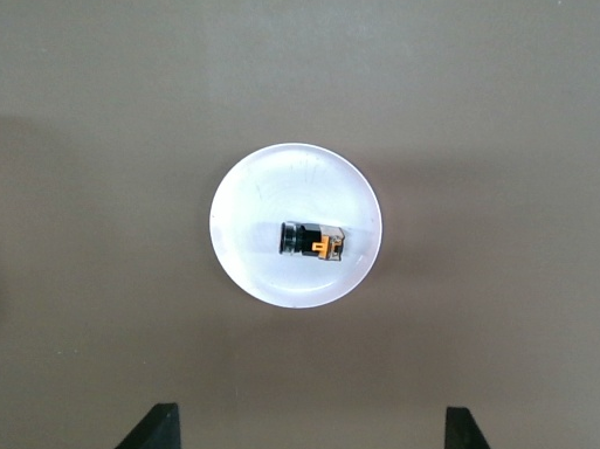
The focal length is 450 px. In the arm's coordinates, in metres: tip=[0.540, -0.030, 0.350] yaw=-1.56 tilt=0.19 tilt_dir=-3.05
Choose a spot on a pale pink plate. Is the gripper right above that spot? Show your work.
Pale pink plate: pixel (263, 194)
Where the gripper would land: (327, 211)
Gap right in the picture ≈ -0.069 m
Gap up in the picture ≈ 0.020 m
Picture right, in the arm's axes = (cos(yaw), sin(yaw)) = (cos(-1.56), sin(-1.56)) = (0.011, -1.000)
Picture up, in the arm's axes = (-sin(yaw), cos(yaw)) = (1.000, 0.011)
Move = gap right × picture right + gap up × picture up = -0.069 × (0.011, -1.000) + 0.020 × (1.000, 0.011) = (0.019, 0.069) m
Goal = tip + move = (0.540, -0.030) + (0.019, 0.069) = (0.559, 0.039) m
Distance to move = √(0.019² + 0.069²) = 0.072 m
Lined up (within 0.02 m)? 0.072 ≥ 0.02, so no
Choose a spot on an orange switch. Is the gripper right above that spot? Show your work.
Orange switch: pixel (312, 241)
Where the gripper would land: (327, 211)
Gap right in the picture ≈ -0.016 m
Gap up in the picture ≈ -0.024 m
Picture right, in the arm's axes = (cos(yaw), sin(yaw)) = (cos(-1.56), sin(-1.56)) = (0.011, -1.000)
Picture up, in the arm's axes = (-sin(yaw), cos(yaw)) = (1.000, 0.011)
Move = gap right × picture right + gap up × picture up = -0.016 × (0.011, -1.000) + (-0.024) × (1.000, 0.011) = (-0.024, 0.016) m
Goal = tip + move = (0.540, -0.030) + (-0.024, 0.016) = (0.516, -0.014) m
Distance to move = √((-0.024)² + 0.016²) = 0.029 m
Lined up (within 0.02 m)? 0.029 ≥ 0.02, so no
